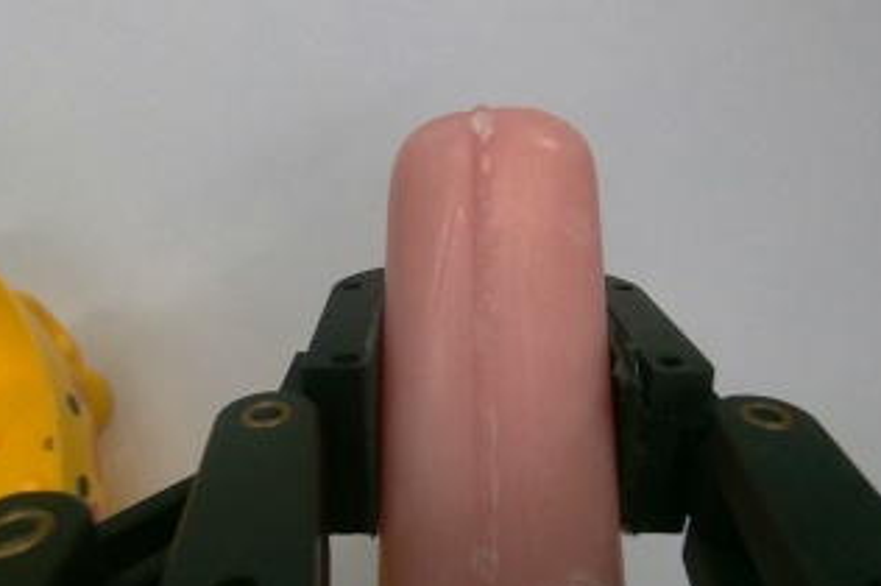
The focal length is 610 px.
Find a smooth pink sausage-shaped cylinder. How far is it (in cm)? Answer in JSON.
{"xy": [503, 573], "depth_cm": 7.2}
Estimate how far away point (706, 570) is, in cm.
7.6
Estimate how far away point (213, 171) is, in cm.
23.1
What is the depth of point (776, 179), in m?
0.239
